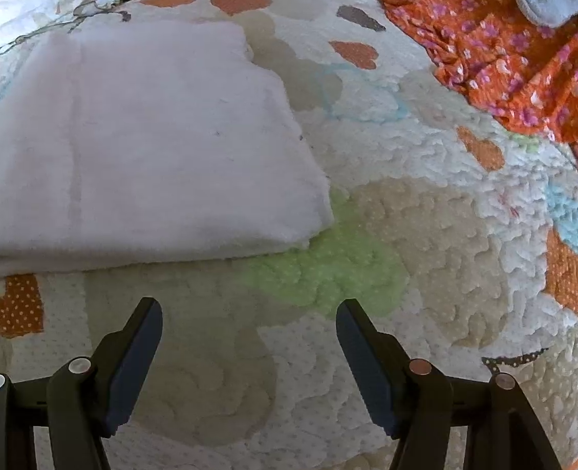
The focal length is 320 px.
### Could you estimate how far pixel x=62, y=68 is from the camera (cm)?
17.0 centimeters.

### does pixel x=419, y=36 sit further than 62 centimeters away from the lens
Write 1 for yes and 0 for no.
0

### What's the distance to the quilt near x=433, y=226 from the camera position (cm)?
19.4 centimeters.

### Does the folded white cloth near x=152, y=144 sit beyond the 20 centimeters mark from the camera? Write 1 for yes and 0 for no.
0

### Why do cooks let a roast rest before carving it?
Resting helps the meat hold on to its juices when it's cut.

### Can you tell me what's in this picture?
A folded white cloth lies on a pale quilted cover with coloured patches, with an orange-red floral fabric in the top right corner and black gripper fingers at the bottom.

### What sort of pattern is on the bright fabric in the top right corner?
It has a small floral print on an orange-red background.

